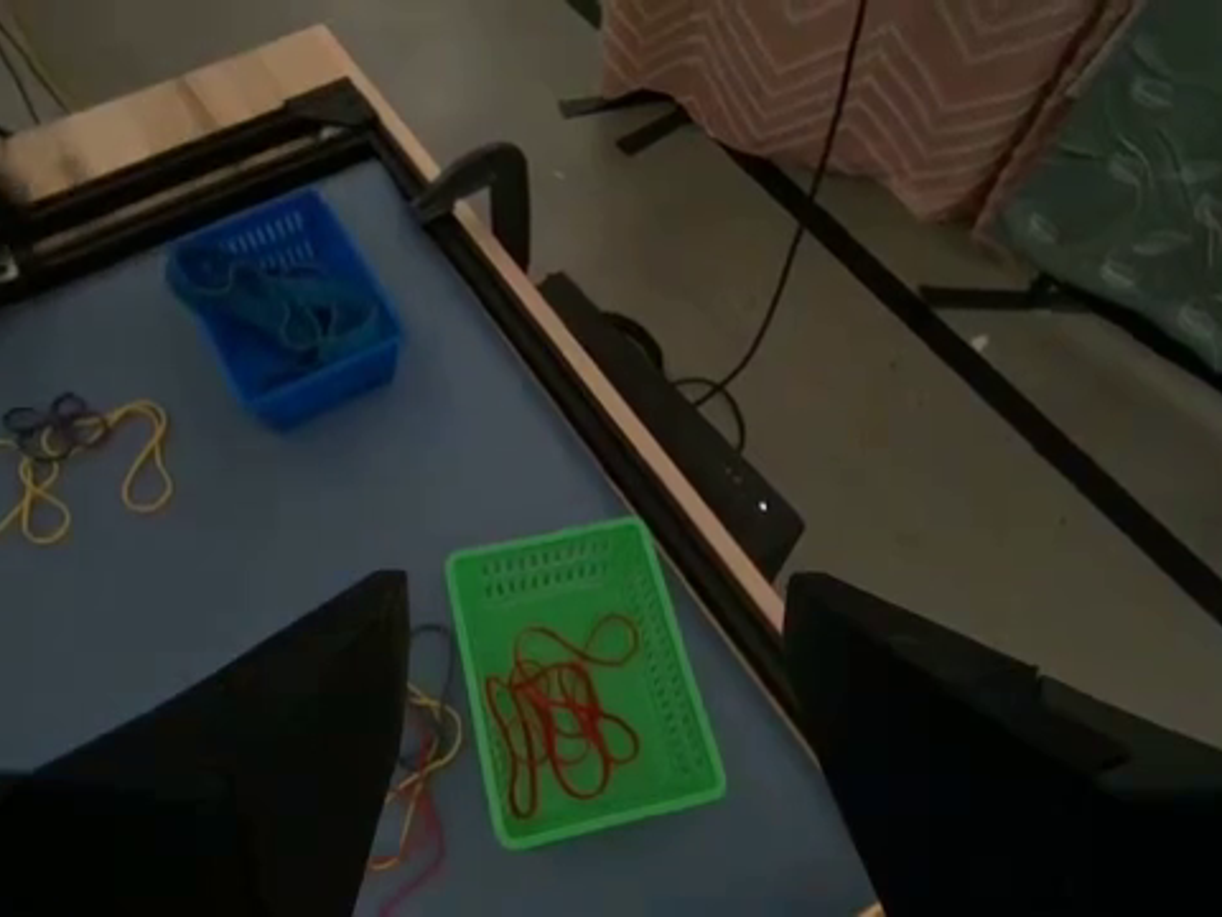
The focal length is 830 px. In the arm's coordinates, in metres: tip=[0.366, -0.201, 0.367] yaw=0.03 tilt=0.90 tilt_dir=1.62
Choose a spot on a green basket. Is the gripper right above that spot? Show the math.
Green basket: at (568, 576)
Spot straight below the gripper: (565, 864)
Gap right in the picture ≈ 0.005 m
Gap up in the picture ≈ 0.151 m
Picture right, in the arm's axes = (cos(yaw), sin(yaw)) = (cos(0.03), sin(0.03)) = (1.000, 0.030)
Picture up, in the arm's axes = (-sin(yaw), cos(yaw)) = (-0.030, 1.000)
Move = gap right × picture right + gap up × picture up = 0.005 × (1.000, 0.030) + 0.151 × (-0.030, 1.000) = (0.000, 0.151) m
Goal = tip + move = (0.366, -0.201) + (0.000, 0.151) = (0.366, -0.050) m
Distance to move = √(0.000² + 0.151²) = 0.151 m
Lined up (within 0.02 m)? 0.151 ≥ 0.02, so no
